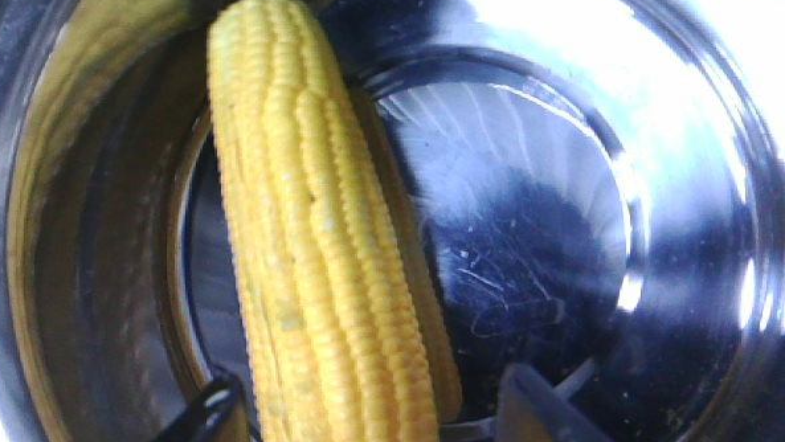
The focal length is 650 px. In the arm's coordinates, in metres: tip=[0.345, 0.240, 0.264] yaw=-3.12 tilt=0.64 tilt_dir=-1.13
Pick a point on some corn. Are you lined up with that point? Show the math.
Corn: at (339, 363)
Going straight down, the gripper lands at: (434, 404)
Error right in the picture ≈ -0.022 m
Error up in the picture ≈ 0.011 m
Picture right, in the arm's axes = (cos(yaw), sin(yaw)) = (cos(-3.12), sin(-3.12)) = (-1.000, -0.022)
Picture up, in the arm's axes = (-sin(yaw), cos(yaw)) = (0.022, -1.000)
Move = error right × picture right + error up × picture up = -0.022 × (-1.000, -0.022) + 0.011 × (0.022, -1.000) = (0.022, -0.011) m
Goal = tip + move = (0.345, 0.240) + (0.022, -0.011) = (0.367, 0.229) m
Length of the move = √(0.022² + (-0.011)²) = 0.025 m
Lined up (within 0.02 m)? 0.025 ≥ 0.02, so no
